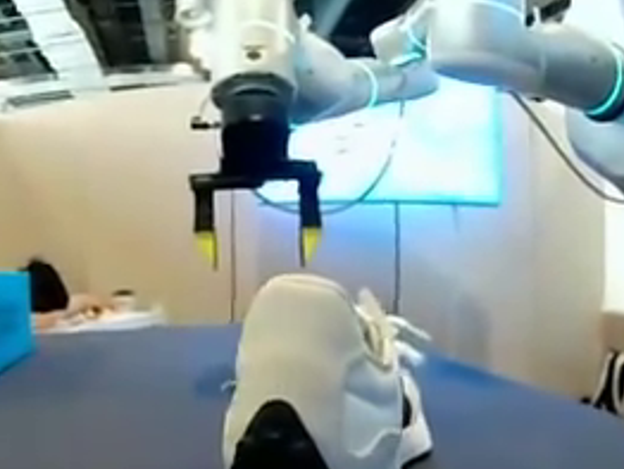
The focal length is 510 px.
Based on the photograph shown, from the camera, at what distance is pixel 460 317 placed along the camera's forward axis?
2.464 m

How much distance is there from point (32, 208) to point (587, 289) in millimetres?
3198

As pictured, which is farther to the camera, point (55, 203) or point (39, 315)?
point (55, 203)

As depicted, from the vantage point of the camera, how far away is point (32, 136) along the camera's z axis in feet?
7.969

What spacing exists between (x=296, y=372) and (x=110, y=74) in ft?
20.899

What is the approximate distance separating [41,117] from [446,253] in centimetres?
225.2

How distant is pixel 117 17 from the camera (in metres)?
5.541

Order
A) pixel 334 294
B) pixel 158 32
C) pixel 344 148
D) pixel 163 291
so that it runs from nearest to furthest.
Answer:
pixel 334 294
pixel 344 148
pixel 163 291
pixel 158 32

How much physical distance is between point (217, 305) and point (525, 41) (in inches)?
79.51

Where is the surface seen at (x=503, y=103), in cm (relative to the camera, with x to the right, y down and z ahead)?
(103.4, -76.1, 258.3)

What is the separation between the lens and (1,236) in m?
2.388

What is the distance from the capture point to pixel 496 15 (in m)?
0.542

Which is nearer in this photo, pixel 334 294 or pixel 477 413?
pixel 334 294

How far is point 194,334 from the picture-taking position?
990 mm

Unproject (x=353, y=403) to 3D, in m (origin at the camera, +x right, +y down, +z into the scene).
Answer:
(0.016, 0.063, 0.180)

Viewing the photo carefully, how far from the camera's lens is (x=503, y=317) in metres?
2.537

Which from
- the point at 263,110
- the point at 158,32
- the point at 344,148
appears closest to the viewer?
the point at 263,110

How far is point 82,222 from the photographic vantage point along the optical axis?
2381 mm

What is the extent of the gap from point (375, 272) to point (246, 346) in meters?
2.207

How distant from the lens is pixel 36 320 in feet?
5.084

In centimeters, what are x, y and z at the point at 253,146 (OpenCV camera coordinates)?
(-5.7, -9.0, 50.0)

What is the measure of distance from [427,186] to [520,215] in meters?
0.811

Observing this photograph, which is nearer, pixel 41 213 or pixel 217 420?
pixel 217 420
